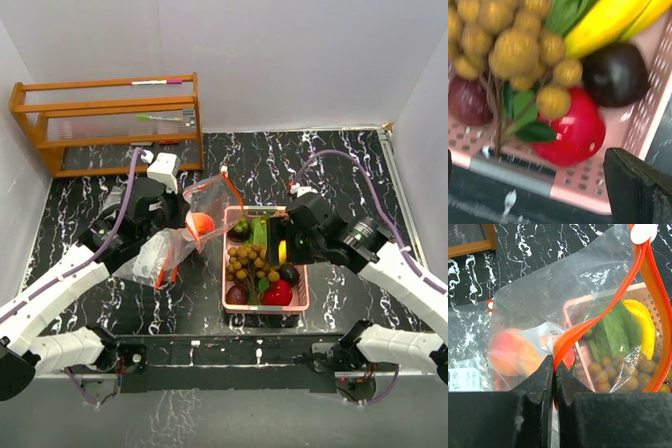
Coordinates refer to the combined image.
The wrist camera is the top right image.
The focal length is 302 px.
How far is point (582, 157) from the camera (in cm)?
27.3
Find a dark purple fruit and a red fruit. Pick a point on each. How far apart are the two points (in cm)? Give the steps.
Dark purple fruit: at (616, 73), depth ≈ 24.9 cm
Red fruit: at (570, 131), depth ≈ 25.9 cm
Offset in the image plane ≈ 6.1 cm
Depth offset = 25.9 - 24.9 = 1.0 cm
Distance = √(offset in the image plane² + depth offset²) = √(6.1² + 1.0²) = 6.2 cm
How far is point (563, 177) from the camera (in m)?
0.281
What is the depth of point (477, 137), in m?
0.306
